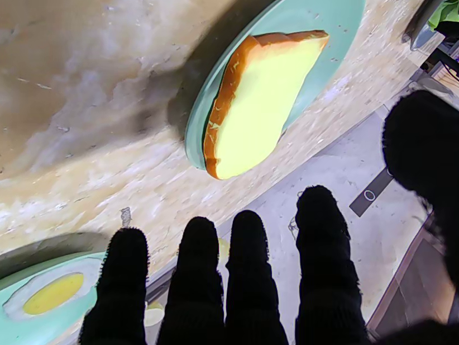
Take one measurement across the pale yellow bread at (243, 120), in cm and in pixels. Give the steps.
Actual span ≈ 12.4 cm
Edges: (215, 177), (286, 34)
Span in the image = √((286 - 215)² + (177 - 34)²) = 160 px
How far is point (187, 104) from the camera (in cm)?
20.5
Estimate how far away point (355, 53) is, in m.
0.381
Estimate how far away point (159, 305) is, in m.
0.482
